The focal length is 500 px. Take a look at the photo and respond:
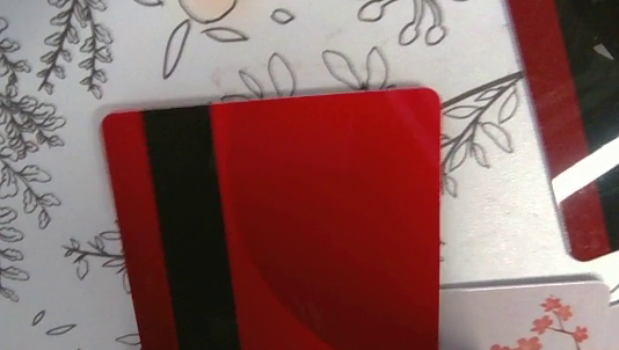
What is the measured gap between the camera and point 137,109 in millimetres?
81

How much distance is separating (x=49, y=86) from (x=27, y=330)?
1.79 inches

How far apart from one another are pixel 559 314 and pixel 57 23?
9.9 cm

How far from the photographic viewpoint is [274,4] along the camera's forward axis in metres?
0.078

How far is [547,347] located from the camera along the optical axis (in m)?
0.094

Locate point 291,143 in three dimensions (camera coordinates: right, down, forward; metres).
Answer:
(-0.003, -0.005, 0.082)

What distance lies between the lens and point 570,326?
93mm

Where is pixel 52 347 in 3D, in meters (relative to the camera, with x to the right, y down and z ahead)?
(-0.048, 0.032, 0.090)

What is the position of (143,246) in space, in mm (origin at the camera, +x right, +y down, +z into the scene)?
(-29, 12, 85)

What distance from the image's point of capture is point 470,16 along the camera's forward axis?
0.080 m

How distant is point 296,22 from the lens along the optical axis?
0.259 feet

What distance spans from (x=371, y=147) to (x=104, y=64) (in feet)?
0.145

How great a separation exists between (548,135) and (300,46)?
4.3 centimetres

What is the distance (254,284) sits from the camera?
0.087 metres

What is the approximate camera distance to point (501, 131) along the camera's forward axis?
8.4 cm

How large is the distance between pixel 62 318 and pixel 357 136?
63mm

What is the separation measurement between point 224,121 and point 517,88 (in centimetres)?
4.7

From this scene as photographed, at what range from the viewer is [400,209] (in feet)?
0.280
